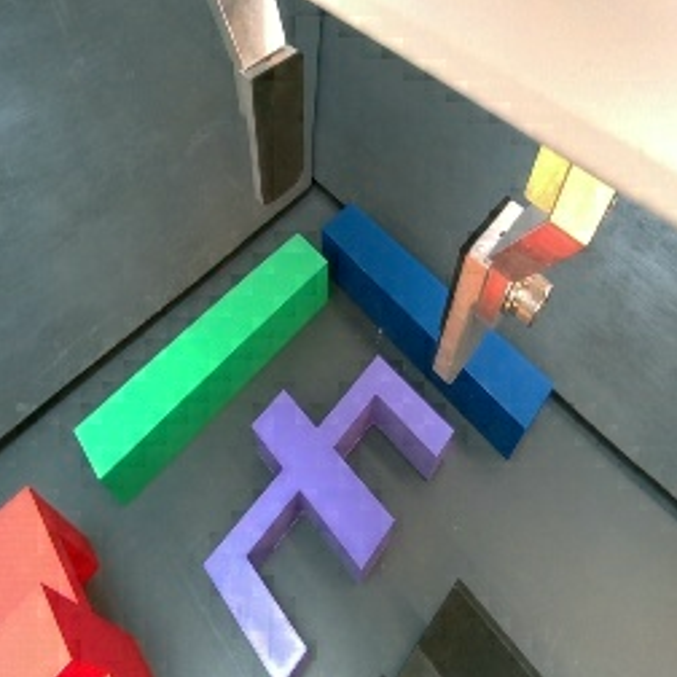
Q1. Please verify whether the lens is less than 0.1 metres from the purple cross-shaped block near <331, 487>. (Y/N)
A1. N

Q2. camera to the spot at <318, 100> distance pls
Tell me briefly.
A2. Looks like 0.401 metres.

Q3. What's the distance to the long matte green bar near <205, 364> from the camera position? Tell me briefly.
A3. Approximately 0.294 metres.

Q4. The spot at <538, 415> is further than the spot at <141, 425> by how much? Tell me briefly.
A4. Just about 0.051 metres.

Q5. Check whether the distance from the camera to the spot at <240, 119> is below 0.23 metres. (Y/N)
A5. N

Q6. When you look at this picture and think about how far things are from the camera, which would you say is nearer, the spot at <173, 471> or the spot at <501, 288>? Tell me briefly.
A6. It's the spot at <501, 288>.

Q7. Given 0.5 metres, is the spot at <423, 385> nearer the camera than that? (Y/N)
A7. Y

